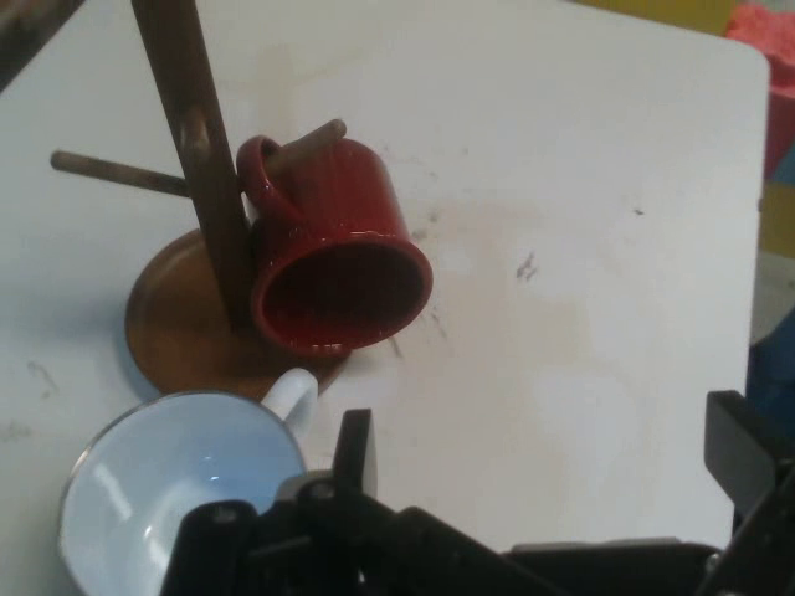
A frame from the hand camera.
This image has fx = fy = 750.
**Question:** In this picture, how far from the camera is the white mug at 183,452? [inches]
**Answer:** 15 in.

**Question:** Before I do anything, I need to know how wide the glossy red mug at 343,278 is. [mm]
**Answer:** 82 mm.

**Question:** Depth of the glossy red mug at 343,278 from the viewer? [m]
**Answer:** 0.46 m.

